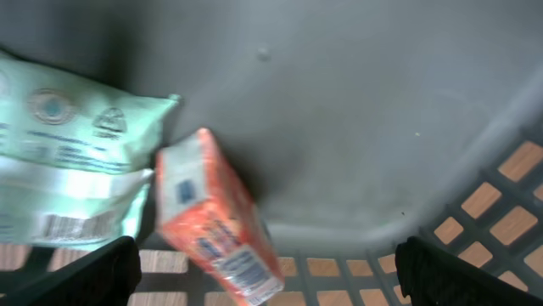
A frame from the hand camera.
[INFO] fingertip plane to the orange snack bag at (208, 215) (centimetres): 0.7
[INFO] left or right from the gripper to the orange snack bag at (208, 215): left
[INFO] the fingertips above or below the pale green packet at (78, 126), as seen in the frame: below
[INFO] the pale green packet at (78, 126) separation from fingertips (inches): 3.1
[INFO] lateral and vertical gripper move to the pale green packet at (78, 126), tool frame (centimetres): left 6.6, up 3.9
